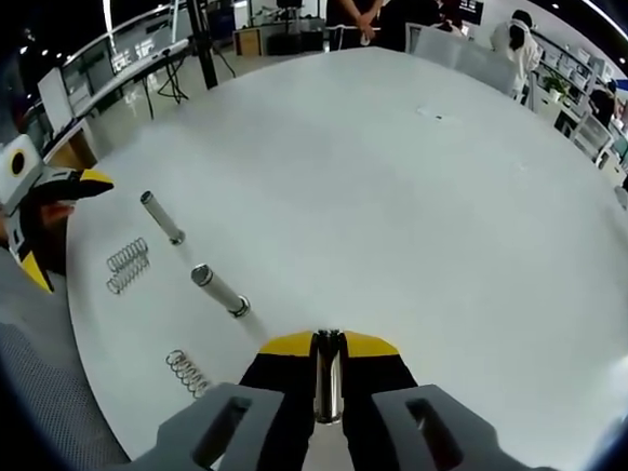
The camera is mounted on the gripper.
the tape measure z-depth (millimeters): not visible
pixel of the single spring: x=188, y=373
